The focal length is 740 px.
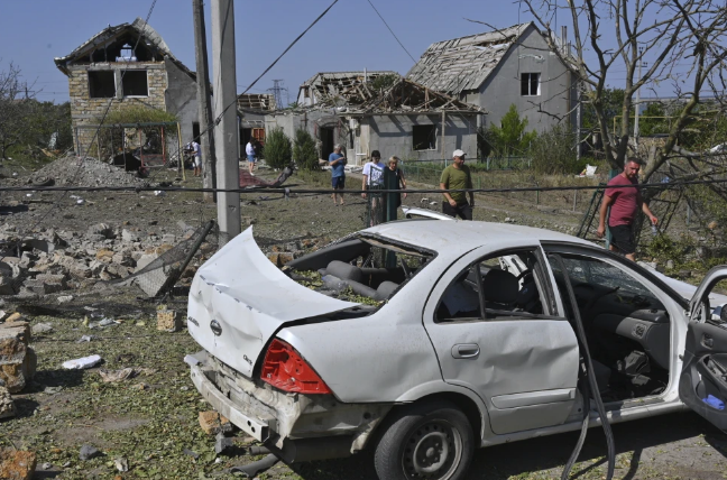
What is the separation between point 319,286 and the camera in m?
4.80

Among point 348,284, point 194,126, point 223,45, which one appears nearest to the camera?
point 348,284

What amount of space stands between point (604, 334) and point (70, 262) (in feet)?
23.9

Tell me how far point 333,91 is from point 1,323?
34.0 meters

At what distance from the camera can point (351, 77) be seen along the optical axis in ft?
141

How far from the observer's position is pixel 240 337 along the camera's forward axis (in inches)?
159

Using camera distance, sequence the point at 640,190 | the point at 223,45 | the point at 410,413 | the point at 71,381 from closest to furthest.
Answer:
the point at 410,413 < the point at 71,381 < the point at 223,45 < the point at 640,190

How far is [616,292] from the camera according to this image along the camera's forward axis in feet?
17.9

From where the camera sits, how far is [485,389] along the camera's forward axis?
414 cm

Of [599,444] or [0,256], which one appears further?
[0,256]

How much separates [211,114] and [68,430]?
16299 millimetres

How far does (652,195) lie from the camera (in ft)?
38.6

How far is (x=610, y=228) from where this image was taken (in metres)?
9.22

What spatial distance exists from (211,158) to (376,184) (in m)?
6.94

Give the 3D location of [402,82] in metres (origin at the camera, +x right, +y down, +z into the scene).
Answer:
(1.77, -7.20, 33.66)

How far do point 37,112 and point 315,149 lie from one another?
1772cm

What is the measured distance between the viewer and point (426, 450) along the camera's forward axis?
408 centimetres

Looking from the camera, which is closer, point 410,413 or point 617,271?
point 410,413

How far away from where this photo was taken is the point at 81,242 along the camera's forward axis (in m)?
12.6

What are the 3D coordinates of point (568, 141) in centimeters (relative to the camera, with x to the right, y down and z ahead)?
(800, -384, 2880)

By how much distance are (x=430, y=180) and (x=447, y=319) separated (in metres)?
21.9

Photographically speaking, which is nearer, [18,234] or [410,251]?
[410,251]

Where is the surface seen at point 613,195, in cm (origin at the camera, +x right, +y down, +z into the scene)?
(305, -54, 899)
